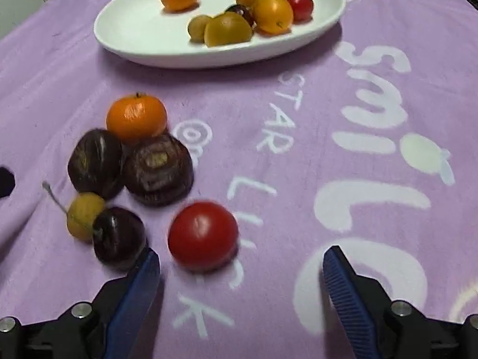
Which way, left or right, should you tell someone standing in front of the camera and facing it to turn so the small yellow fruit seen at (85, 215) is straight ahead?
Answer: Right.
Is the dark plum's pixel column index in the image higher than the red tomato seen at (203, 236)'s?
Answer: No.
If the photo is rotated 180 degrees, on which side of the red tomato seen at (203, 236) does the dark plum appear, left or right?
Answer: Right.
